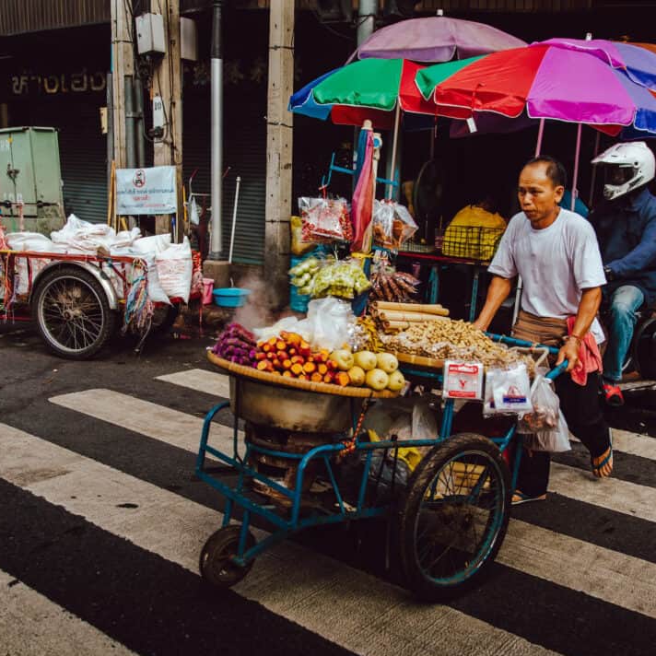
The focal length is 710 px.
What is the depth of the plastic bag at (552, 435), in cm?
378.9
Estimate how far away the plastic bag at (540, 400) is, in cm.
350.8
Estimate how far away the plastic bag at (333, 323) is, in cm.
323.6
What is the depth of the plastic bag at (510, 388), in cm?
322.7
